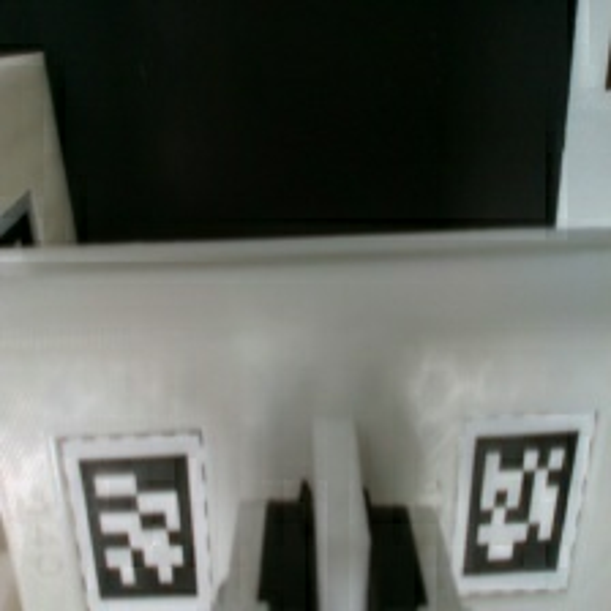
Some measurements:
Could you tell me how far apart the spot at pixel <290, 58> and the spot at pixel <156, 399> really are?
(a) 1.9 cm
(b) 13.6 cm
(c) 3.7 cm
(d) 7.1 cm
d
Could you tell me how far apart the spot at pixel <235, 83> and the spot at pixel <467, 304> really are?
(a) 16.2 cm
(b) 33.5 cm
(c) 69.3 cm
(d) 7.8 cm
d
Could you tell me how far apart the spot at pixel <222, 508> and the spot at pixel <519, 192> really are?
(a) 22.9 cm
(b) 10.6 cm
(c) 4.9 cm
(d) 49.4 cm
b
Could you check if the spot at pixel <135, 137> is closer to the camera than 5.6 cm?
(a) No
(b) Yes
a
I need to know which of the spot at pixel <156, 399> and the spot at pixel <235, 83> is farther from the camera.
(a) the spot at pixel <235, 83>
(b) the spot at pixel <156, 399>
a
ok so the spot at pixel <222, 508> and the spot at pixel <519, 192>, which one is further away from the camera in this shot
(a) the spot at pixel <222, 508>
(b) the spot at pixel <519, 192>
b
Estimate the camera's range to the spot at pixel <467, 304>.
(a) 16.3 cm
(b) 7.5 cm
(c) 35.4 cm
b
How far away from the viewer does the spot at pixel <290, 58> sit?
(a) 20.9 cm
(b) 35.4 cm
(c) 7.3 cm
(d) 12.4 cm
d
